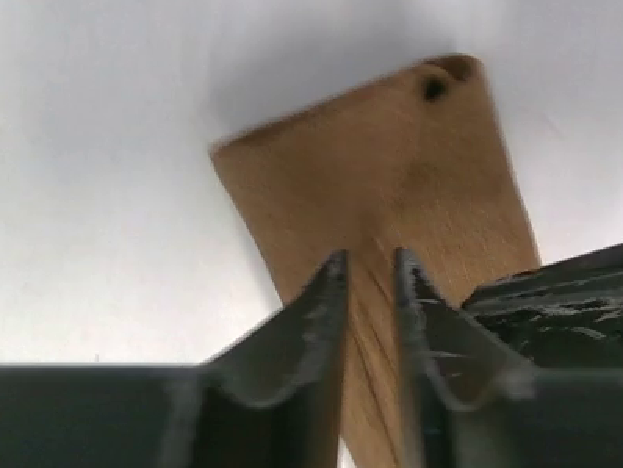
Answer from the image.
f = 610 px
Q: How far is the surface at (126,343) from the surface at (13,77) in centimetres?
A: 8.4 cm
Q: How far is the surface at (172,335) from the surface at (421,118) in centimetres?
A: 10.3 cm
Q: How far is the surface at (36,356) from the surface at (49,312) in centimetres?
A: 1.5 cm
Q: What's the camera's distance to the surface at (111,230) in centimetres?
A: 18.2 cm
